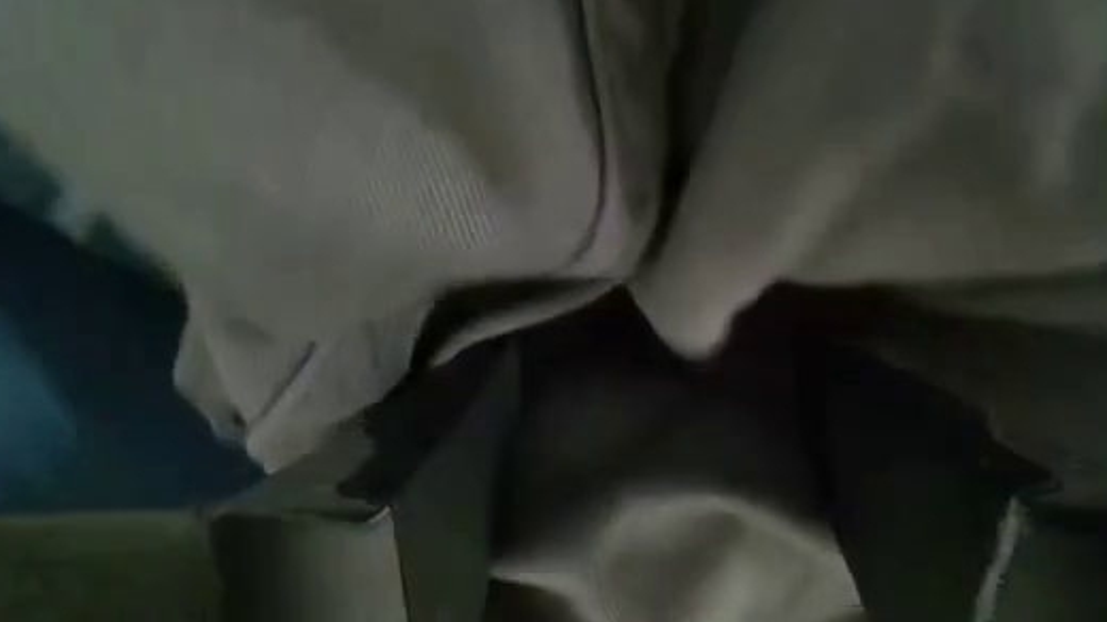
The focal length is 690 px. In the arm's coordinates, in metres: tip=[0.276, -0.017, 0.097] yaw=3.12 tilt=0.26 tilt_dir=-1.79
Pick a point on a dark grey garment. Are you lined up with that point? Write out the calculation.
Dark grey garment: pixel (650, 177)
Spot straight below the gripper: (658, 360)
Offset right in the picture ≈ -0.005 m
Offset up in the picture ≈ 0.029 m
Picture right, in the arm's axes = (cos(yaw), sin(yaw)) = (cos(3.12), sin(3.12)) = (-1.000, 0.022)
Picture up, in the arm's axes = (-sin(yaw), cos(yaw)) = (-0.022, -1.000)
Move = offset right × picture right + offset up × picture up = -0.005 × (-1.000, 0.022) + 0.029 × (-0.022, -1.000) = (0.004, -0.029) m
New position = tip + move = (0.276, -0.017) + (0.004, -0.029) = (0.280, -0.046) m
Length of the move = √(0.004² + (-0.029)²) = 0.029 m
Lined up (within 0.02 m)? 0.029 ≥ 0.02, so no
